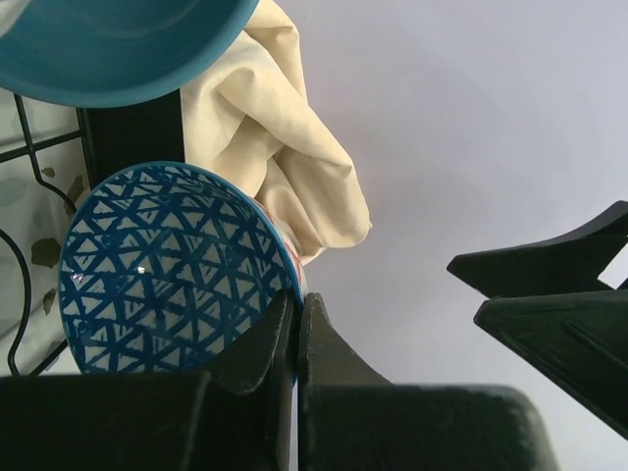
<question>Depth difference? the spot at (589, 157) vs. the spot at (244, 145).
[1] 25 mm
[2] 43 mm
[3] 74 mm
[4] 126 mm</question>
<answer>4</answer>
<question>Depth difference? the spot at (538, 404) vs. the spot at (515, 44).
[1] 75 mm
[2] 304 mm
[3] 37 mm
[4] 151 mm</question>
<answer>4</answer>
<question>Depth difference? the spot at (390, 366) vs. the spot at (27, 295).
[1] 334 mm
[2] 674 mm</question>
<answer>1</answer>
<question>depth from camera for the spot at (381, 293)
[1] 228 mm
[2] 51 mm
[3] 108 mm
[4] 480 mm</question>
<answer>4</answer>
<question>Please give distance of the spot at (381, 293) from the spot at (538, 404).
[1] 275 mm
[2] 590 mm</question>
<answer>1</answer>
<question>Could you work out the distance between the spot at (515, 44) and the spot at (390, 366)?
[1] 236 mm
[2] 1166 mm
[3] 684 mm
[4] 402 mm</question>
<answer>4</answer>
